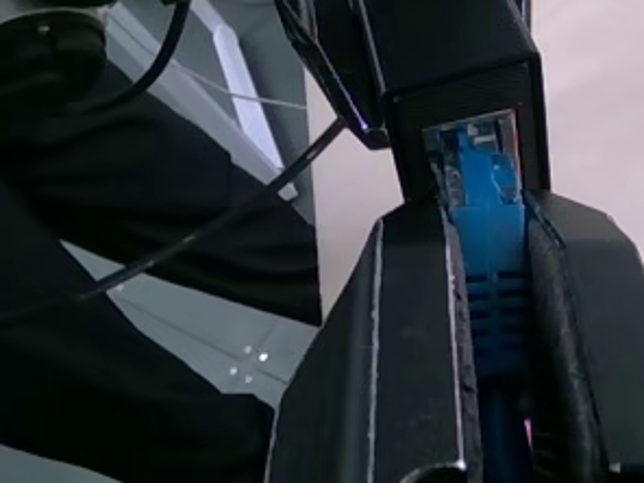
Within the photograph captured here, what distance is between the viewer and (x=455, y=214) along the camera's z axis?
3.64 inches

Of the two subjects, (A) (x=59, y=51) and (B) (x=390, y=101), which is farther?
(A) (x=59, y=51)

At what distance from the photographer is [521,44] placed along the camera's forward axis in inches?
3.82

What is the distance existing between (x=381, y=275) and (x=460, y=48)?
0.035 metres

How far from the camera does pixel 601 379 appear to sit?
0.064 meters

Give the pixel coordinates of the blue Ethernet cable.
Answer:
(488,277)

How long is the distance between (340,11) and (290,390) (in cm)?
6.5

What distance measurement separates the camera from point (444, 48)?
0.099 metres

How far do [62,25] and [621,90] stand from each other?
201 millimetres

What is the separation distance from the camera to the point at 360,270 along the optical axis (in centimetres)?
8.0

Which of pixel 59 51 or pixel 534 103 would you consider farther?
pixel 59 51

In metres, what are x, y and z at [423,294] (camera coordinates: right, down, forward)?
(0.009, 0.004, 0.072)

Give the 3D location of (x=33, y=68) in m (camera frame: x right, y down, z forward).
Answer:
(-0.095, -0.058, 0.294)

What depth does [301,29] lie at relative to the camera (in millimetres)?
123

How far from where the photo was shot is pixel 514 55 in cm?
9.6

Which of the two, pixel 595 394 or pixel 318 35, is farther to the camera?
pixel 318 35

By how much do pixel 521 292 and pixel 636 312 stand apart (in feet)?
0.058

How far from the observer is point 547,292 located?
0.248ft
